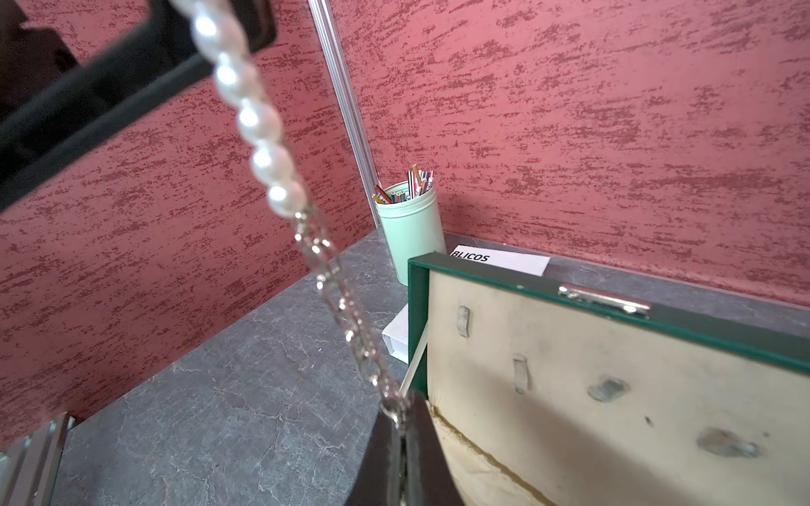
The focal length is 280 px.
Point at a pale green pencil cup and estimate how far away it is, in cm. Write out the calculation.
Location: (411, 222)
Endpoints: (388, 244), (442, 230)
Apparent size = sqrt((442 - 388)^2 + (244 - 230)^2) = 56 px
Actual size ≈ 9.6 cm
Distance from the camera = focal length * actual size / apparent size = 280 * 9.6 / 56 = 48.0 cm
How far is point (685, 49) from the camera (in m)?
0.30
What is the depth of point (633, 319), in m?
0.11
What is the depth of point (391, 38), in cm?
55.6
